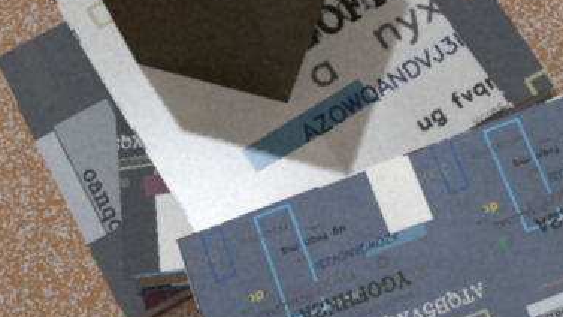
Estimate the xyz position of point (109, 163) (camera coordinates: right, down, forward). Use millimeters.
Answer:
(-69, 2, 619)

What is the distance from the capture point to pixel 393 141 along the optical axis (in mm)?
544

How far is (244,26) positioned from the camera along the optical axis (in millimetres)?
501

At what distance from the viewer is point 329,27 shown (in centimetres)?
56.5

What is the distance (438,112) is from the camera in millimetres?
546

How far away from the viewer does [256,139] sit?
0.552 m

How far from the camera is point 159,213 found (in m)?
0.586

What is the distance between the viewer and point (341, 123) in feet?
1.804

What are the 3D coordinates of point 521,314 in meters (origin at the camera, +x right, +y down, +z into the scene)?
(0.058, 0.038, 0.365)

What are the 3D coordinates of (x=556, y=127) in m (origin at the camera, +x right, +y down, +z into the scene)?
(0.070, -0.008, 0.381)

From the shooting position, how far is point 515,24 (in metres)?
0.629

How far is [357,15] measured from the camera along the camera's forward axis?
565 millimetres
